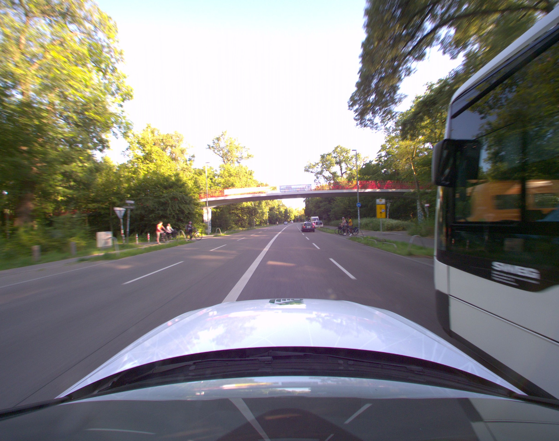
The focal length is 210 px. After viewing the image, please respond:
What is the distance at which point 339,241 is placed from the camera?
51.5 feet

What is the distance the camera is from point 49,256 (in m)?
11.2

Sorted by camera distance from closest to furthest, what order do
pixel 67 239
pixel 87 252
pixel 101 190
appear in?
pixel 87 252 → pixel 67 239 → pixel 101 190

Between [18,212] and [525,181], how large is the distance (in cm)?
2664

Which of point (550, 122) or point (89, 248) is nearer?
point (550, 122)

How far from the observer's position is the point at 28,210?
16.5 metres

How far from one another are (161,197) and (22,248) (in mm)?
14965

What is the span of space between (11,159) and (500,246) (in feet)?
64.8

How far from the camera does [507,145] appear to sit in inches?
64.7

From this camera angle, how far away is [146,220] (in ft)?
81.2

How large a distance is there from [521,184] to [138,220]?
28587mm

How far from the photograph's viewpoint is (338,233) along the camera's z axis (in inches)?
903

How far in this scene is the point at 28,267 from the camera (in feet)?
28.5

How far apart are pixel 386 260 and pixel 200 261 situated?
718 centimetres

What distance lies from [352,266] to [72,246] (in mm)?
17242

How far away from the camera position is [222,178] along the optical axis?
42.8 metres

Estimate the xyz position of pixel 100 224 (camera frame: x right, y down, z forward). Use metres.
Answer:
(-24.08, 0.67, 27.56)

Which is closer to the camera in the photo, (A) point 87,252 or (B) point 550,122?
(B) point 550,122

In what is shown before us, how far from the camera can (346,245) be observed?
12.9 meters

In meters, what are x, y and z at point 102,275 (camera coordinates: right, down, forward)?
(-5.56, 1.70, 6.44)

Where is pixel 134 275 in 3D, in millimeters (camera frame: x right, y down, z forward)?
(-4420, 1658, 6193)

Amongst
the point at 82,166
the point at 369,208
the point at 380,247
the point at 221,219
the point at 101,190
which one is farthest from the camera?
the point at 369,208

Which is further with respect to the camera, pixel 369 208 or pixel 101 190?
pixel 369 208
